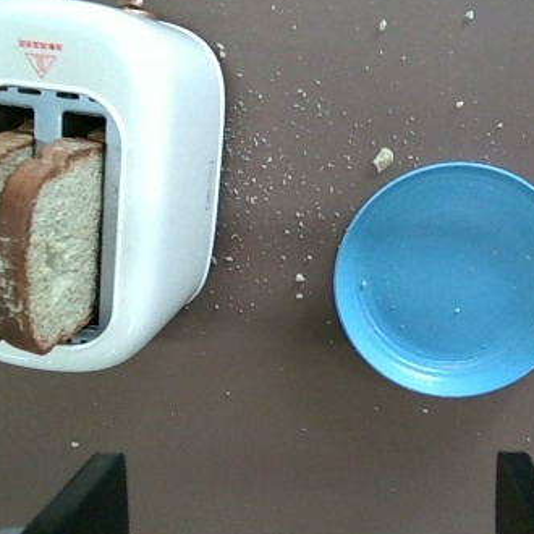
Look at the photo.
how far till the fingertips are even with the blue plate at (457, 261)
Don't use digits.

thirty-six centimetres

how far till the fingertips are even with the toaster at (76, 67)
Don't use digits.

nineteen centimetres

Looking at the gripper, is the blue plate at (457, 261) off to its left or its right?

right

